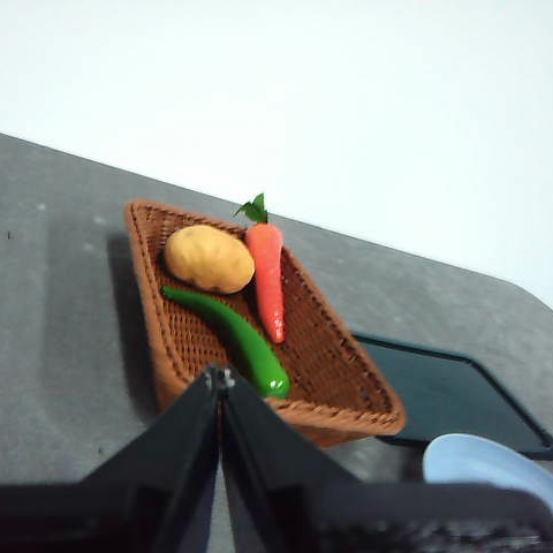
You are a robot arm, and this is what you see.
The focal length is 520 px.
Compared with the fingertips, the yellow-orange fruit @ (x=209, y=257) sits off to the side by 1.0 centimeters left.
Measured sideways from the fingers, the position of the wicker basket @ (x=188, y=346) is 2.6 centimeters left.
With respect to the gripper tips, the lateral displacement of the pepper @ (x=228, y=331) is 0.8 centimeters right.
